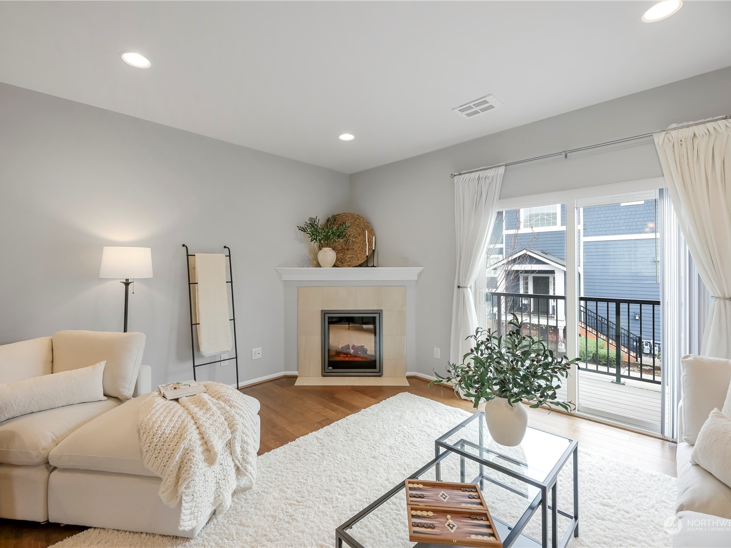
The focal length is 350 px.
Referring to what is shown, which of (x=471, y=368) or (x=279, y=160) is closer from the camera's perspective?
(x=471, y=368)

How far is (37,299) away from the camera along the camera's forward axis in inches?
94.4

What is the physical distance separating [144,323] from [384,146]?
2.86 metres

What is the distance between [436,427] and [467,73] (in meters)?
2.54

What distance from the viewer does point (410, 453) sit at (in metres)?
2.36

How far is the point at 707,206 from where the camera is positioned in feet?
7.75

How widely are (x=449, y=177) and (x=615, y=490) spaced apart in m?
2.86

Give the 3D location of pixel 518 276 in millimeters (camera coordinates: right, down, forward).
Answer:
(1439, 20, 3367)

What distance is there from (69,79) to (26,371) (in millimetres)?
1916

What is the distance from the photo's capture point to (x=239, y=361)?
3.59 meters

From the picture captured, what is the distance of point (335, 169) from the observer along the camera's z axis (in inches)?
176

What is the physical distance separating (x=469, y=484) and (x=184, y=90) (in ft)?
9.57

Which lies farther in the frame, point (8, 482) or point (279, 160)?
point (279, 160)

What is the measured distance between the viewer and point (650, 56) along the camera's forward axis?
221 cm

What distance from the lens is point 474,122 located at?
3.11 m

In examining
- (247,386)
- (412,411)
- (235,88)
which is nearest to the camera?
(235,88)

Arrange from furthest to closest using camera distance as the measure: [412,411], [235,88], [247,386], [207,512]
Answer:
[247,386], [412,411], [235,88], [207,512]

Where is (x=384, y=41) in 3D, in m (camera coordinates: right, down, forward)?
(0.10, -1.31, 1.96)

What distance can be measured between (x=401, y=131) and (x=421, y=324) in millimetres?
2092

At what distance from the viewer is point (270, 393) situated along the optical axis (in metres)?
3.46

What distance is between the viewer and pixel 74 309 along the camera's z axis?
8.39 feet

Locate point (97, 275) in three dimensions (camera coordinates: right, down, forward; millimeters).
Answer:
(-2146, 13, 2660)

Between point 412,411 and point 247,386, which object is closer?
point 412,411
